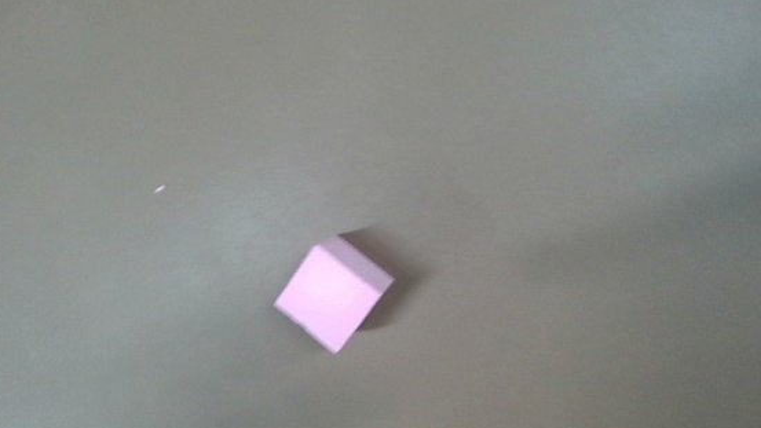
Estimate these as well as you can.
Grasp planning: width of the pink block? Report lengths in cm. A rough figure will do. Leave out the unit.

6

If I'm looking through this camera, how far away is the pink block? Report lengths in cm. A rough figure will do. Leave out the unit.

40

